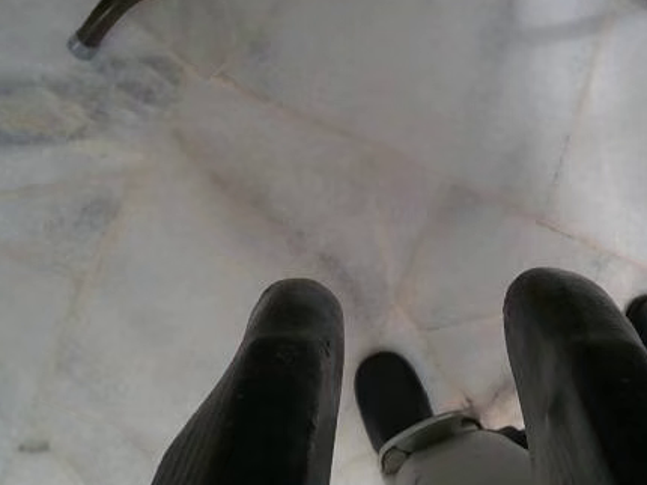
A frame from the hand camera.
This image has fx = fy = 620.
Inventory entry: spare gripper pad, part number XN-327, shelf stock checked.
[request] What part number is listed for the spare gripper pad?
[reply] It's XN-327.
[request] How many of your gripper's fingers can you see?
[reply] I can see two of my gripper's fingers.
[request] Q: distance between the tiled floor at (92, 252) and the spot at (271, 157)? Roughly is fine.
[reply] 21cm
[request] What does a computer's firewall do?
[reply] It filters network traffic and blocks connections that its rules don't allow.
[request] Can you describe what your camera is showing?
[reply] I see a pale, veined stone floor with my two dark gripper fingers reaching in from the bottom, a dark shoe and light trouser leg between them, and a curved brown leg of something at the top left.
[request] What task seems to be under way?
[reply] No clear task is visible, as my gripper is just held empty above the floor near someone's foot.
